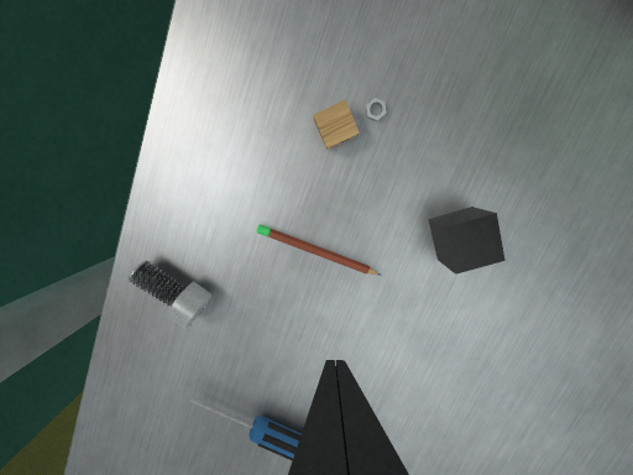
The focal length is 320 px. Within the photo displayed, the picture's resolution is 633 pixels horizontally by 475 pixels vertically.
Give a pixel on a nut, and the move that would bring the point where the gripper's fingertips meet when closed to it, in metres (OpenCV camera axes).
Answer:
(381, 105), offset (0.035, -0.156, 0.058)

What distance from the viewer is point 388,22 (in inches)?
8.32

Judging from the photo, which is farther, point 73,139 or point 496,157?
point 73,139

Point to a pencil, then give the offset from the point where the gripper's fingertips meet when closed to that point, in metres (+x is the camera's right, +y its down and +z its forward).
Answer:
(315, 250), offset (-0.010, -0.055, 0.080)

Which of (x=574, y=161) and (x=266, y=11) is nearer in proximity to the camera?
(x=266, y=11)

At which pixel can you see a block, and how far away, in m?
[467,239], 0.209 m

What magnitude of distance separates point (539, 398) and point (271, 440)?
23.2 centimetres

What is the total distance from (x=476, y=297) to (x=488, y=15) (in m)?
0.20

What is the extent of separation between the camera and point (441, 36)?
213 millimetres

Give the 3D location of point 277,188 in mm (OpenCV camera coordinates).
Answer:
(-29, -36, 236)

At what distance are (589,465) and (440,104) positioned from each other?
13.73 inches

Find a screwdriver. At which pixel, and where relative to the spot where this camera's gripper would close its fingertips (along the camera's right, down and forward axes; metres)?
[265, 432], offset (-0.052, 0.096, 0.102)

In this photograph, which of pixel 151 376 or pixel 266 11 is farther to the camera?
pixel 151 376

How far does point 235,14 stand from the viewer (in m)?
0.21

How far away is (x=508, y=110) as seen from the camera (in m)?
0.22

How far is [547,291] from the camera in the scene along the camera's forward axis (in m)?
0.25

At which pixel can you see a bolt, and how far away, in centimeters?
(171, 293), 23.1 centimeters

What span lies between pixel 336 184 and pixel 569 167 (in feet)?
0.56

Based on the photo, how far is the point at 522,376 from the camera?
27.0 cm

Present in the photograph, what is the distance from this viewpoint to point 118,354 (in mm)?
267

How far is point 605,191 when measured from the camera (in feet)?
0.77

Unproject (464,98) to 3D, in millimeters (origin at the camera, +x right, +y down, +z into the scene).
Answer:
(103, -97, 221)
